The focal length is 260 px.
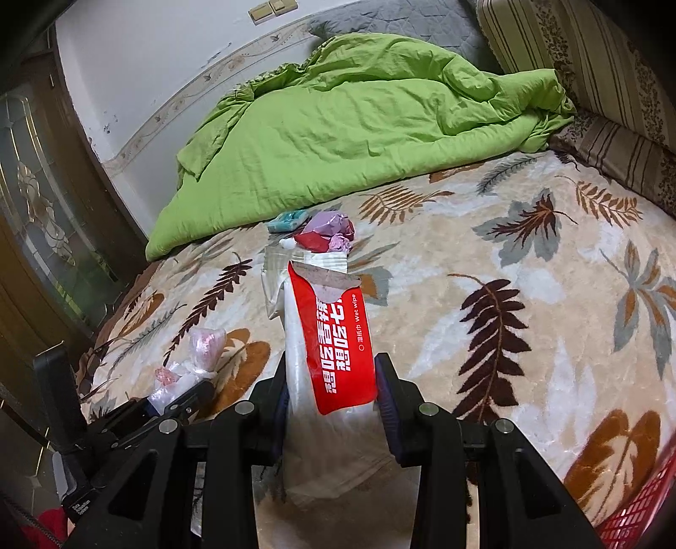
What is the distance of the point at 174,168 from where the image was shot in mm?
884

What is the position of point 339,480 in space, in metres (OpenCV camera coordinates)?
(0.002, 0.076, 0.084)

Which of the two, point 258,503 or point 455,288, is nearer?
point 258,503

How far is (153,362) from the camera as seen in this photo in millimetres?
299

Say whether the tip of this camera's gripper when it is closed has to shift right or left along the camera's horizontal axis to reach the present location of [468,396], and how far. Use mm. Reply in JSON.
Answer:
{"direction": "right", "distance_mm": 86}

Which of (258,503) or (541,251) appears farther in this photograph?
(541,251)

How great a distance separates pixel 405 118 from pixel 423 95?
0.09 m

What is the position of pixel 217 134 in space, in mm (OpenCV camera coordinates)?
(-324, -440, 573)

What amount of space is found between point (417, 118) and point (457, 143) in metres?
0.14

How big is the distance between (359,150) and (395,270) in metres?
0.36

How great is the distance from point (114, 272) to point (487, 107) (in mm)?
1441

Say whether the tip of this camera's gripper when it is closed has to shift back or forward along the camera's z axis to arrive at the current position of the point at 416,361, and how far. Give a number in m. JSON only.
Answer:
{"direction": "forward", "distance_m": 0.052}

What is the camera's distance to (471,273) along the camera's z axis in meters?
0.23

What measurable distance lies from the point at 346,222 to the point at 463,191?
0.20 m

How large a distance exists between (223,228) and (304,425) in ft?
2.00

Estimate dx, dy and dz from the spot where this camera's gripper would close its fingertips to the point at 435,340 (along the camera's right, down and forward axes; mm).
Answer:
(77, 1, 58)

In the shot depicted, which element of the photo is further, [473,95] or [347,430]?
[473,95]

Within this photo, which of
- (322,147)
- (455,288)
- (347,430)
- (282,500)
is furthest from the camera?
(322,147)

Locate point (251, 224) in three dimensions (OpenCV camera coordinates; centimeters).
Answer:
(-19.8, -16.2, 58.6)

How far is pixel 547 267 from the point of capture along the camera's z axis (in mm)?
182

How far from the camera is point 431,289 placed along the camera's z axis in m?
0.23

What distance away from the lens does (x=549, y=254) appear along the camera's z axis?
0.19 m

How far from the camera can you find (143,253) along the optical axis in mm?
1005

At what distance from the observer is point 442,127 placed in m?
0.47

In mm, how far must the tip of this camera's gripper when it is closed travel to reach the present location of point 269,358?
132

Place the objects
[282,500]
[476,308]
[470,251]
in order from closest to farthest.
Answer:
[282,500] → [476,308] → [470,251]

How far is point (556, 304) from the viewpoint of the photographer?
0.15 metres
